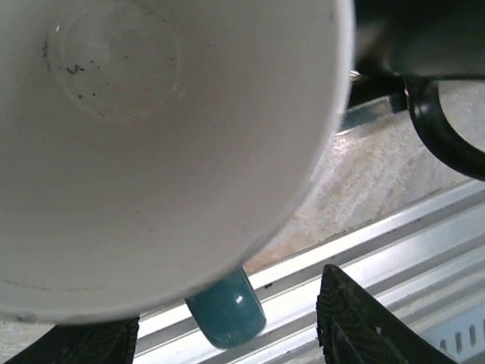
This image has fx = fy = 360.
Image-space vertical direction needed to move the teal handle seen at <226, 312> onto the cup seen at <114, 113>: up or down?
up
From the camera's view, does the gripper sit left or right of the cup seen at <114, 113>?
right
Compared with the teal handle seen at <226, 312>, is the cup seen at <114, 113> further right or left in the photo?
left
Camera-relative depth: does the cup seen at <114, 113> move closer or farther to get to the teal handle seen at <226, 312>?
closer
